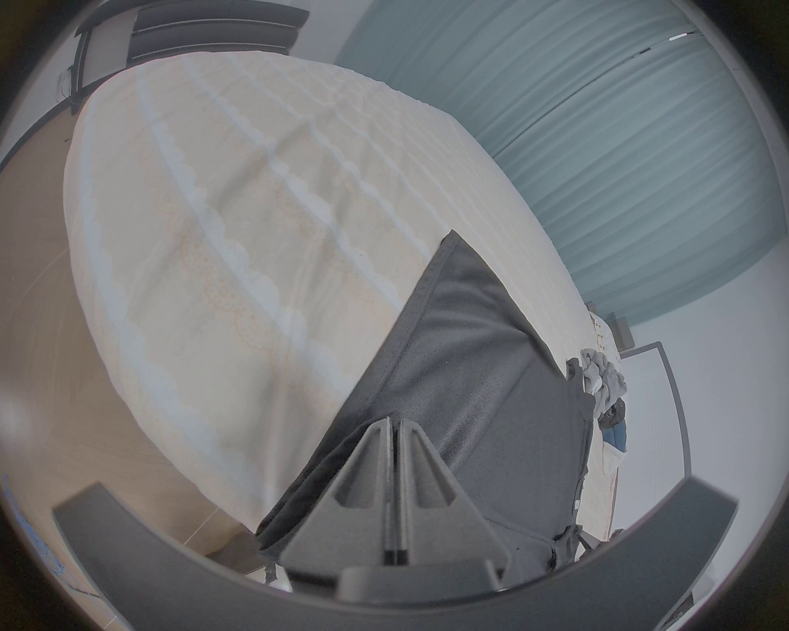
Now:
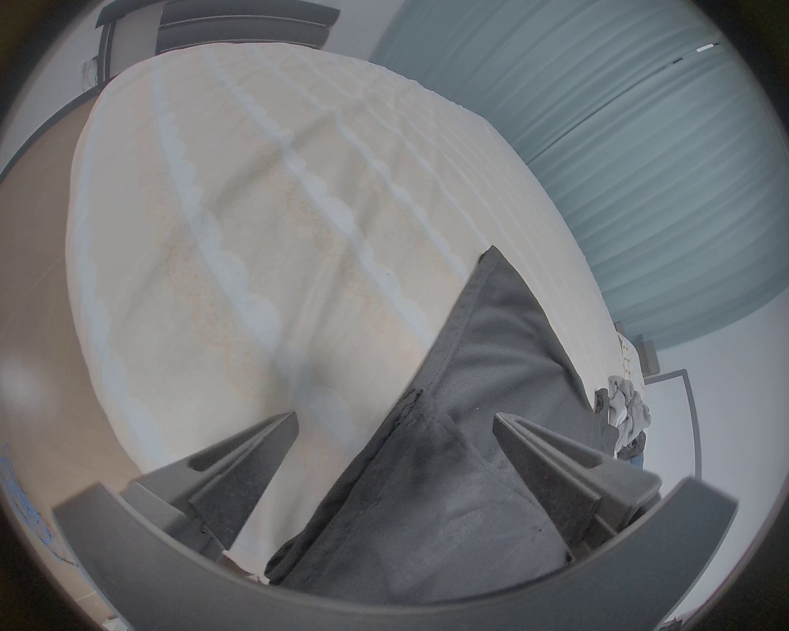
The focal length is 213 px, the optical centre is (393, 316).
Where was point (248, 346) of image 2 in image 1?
[253, 311]
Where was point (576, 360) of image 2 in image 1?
[543, 332]
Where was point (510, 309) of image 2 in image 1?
[470, 283]
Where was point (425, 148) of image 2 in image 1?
[391, 148]
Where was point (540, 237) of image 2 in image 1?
[503, 224]
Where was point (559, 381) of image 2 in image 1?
[525, 346]
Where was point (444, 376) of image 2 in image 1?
[414, 334]
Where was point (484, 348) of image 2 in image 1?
[448, 314]
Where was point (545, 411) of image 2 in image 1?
[513, 372]
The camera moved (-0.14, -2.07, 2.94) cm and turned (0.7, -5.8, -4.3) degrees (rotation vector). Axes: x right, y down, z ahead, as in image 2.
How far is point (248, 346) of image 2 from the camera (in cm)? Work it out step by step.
In image 1: (253, 311)
Lens distortion: too large to triangulate
Depth by eye ≈ 8.4 cm
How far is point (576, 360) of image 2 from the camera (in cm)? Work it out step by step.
In image 1: (543, 332)
Lens distortion: too large to triangulate
Depth by eye ≈ 29.8 cm
